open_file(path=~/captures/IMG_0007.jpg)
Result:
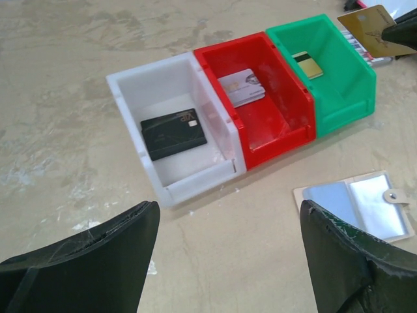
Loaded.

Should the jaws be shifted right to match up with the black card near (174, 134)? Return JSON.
{"estimate": false}

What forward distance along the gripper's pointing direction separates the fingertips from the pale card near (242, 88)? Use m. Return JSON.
{"estimate_m": 0.317}

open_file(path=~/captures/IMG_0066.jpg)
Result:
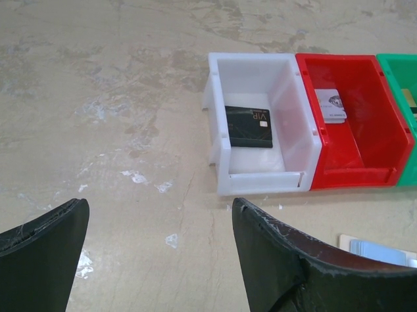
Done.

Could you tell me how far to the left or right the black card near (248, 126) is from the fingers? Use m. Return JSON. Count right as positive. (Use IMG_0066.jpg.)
{"right_m": 0.117}

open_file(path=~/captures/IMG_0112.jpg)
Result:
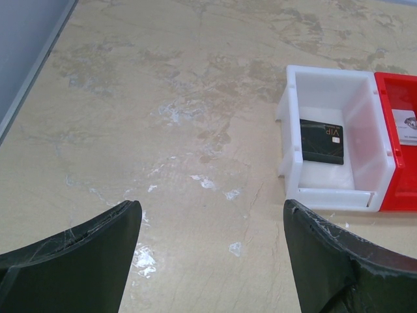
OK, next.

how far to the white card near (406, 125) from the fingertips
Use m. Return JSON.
{"estimate_m": 0.404}

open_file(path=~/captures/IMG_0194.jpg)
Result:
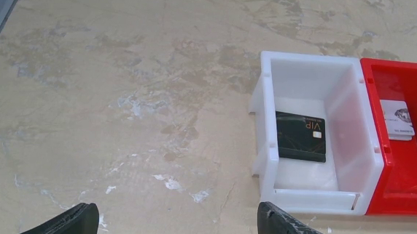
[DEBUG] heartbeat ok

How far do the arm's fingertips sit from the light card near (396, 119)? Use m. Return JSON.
{"estimate_m": 0.401}

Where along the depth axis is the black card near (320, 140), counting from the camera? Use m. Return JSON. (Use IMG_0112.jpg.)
{"estimate_m": 0.410}

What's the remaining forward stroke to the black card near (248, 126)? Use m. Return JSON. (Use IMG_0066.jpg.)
{"estimate_m": 0.231}

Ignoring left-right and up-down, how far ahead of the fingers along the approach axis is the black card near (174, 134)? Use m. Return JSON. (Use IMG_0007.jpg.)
{"estimate_m": 0.226}

